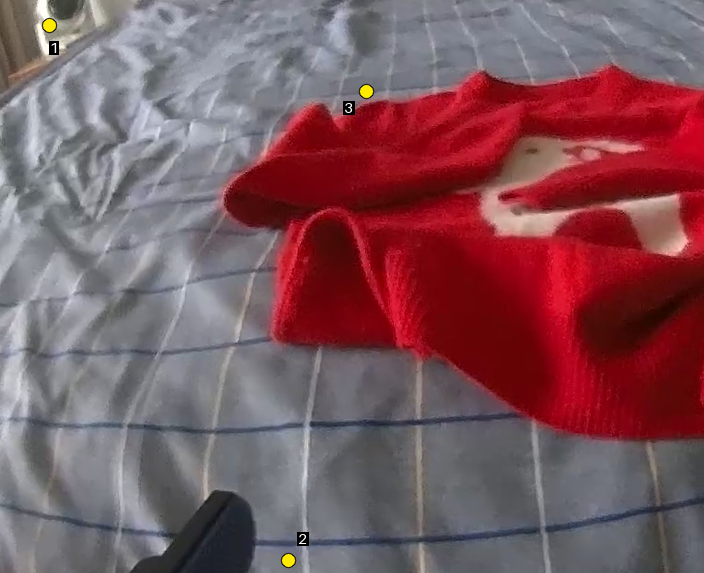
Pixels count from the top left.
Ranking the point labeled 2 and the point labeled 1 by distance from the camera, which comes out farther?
The point labeled 1.
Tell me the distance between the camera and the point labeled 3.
Approx. 573 millimetres.
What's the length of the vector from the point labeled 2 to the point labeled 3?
Approx. 474 millimetres.
